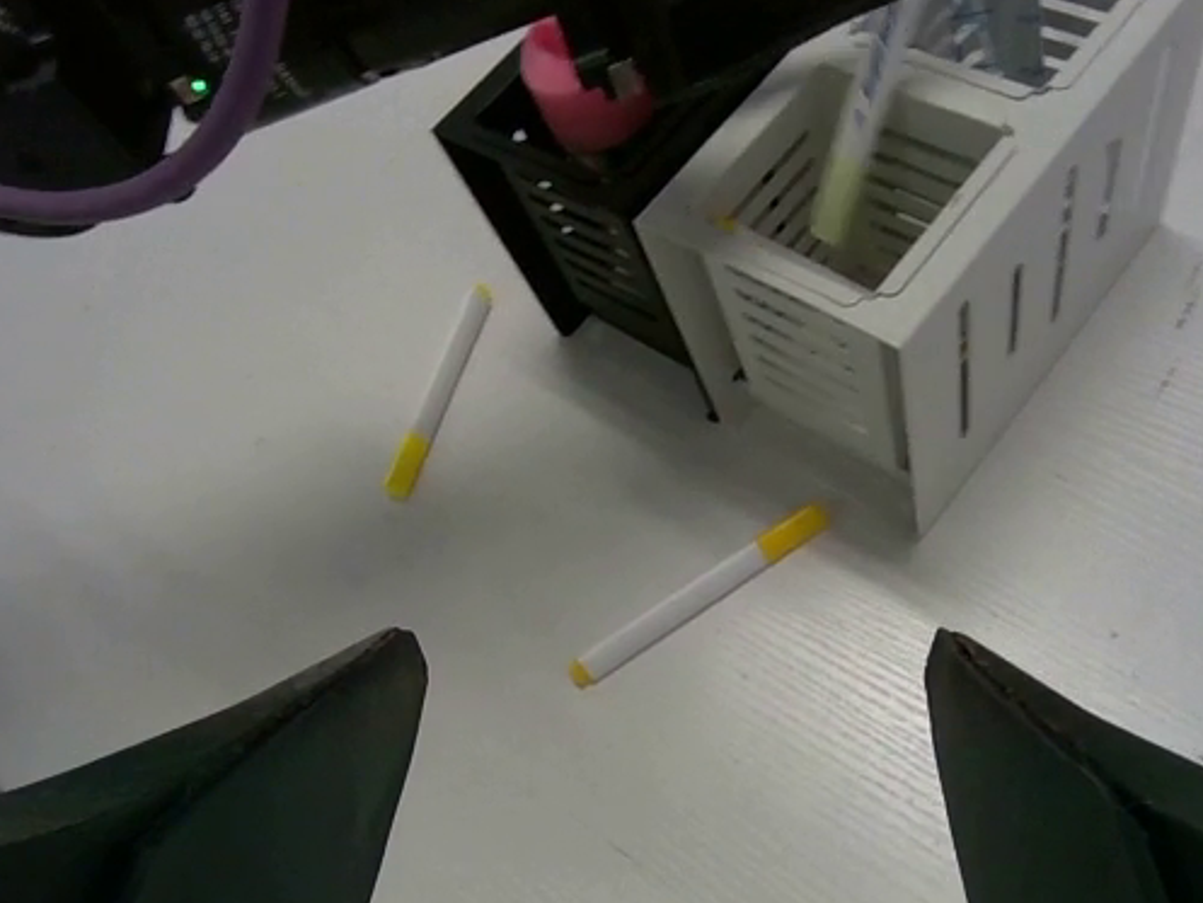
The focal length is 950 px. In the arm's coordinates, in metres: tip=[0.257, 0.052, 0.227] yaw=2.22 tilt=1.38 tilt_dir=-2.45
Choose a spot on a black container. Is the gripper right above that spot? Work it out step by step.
Black container: at (524, 182)
Spot straight below the gripper: (842, 874)
Gap right in the picture ≈ -0.099 m
Gap up in the picture ≈ 0.251 m
Picture right, in the arm's axes = (cos(yaw), sin(yaw)) = (cos(2.22), sin(2.22)) = (-0.605, 0.797)
Picture up, in the arm's axes = (-sin(yaw), cos(yaw)) = (-0.797, -0.605)
Move = gap right × picture right + gap up × picture up = -0.099 × (-0.605, 0.797) + 0.251 × (-0.797, -0.605) = (-0.140, -0.231) m
Goal = tip + move = (0.257, 0.052) + (-0.140, -0.231) = (0.117, -0.179) m
Distance to move = √((-0.140)² + (-0.231)²) = 0.270 m
Lined up (within 0.02 m)? 0.270 ≥ 0.02, so no
